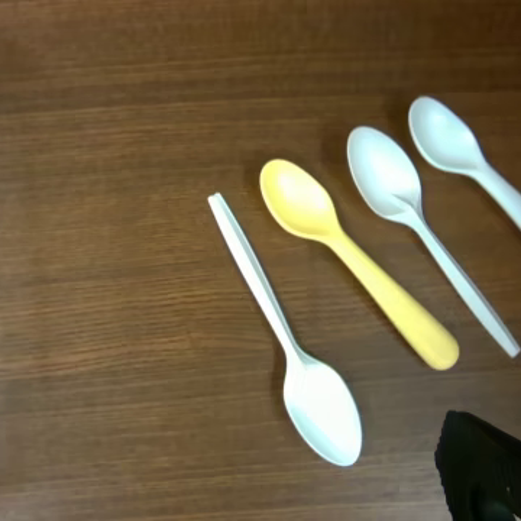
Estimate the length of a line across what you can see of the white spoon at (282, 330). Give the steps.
Real span ≈ 17.0 cm
Opposite edges: (214, 194), (350, 465)
Span in pixels = √((350 - 214)² + (465 - 194)²) = 303 px
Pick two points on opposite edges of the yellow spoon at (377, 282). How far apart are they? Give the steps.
Real span ≈ 16.0 cm
Opposite edges: (263, 167), (456, 361)
Span in pixels = √((456 - 263)² + (361 - 167)²) = 274 px
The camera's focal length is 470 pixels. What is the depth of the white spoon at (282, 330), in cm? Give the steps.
Distance from the camera = focal length × real span / span in pixels = 470 × 17.0 / 303 = 26.4 cm
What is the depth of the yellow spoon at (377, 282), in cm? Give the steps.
Distance from the camera = focal length × real span / span in pixels = 470 × 16.0 / 274 = 27.4 cm
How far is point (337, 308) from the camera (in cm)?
27.7
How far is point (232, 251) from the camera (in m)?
0.273
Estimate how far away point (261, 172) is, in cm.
27.8
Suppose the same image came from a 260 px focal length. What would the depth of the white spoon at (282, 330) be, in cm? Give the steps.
Distance from the camera = focal length × real span / span in pixels = 260 × 17.0 / 303 = 14.6 cm
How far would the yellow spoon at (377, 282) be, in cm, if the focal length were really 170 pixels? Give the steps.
Distance from the camera = focal length × real span / span in pixels = 170 × 16.0 / 274 = 9.9 cm
